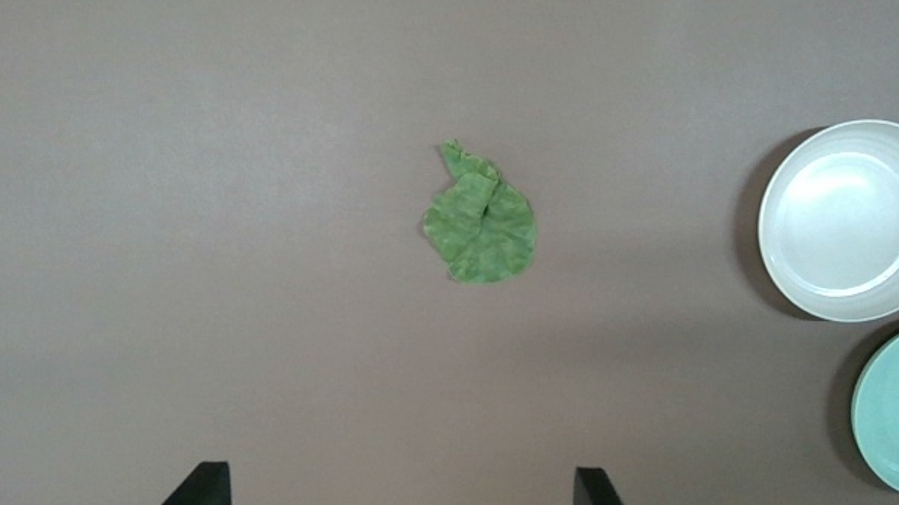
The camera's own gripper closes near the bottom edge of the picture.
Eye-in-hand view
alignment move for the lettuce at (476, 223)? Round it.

I'd say 5 cm right and 8 cm up.

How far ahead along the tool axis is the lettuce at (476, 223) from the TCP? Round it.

Approximately 43 cm.

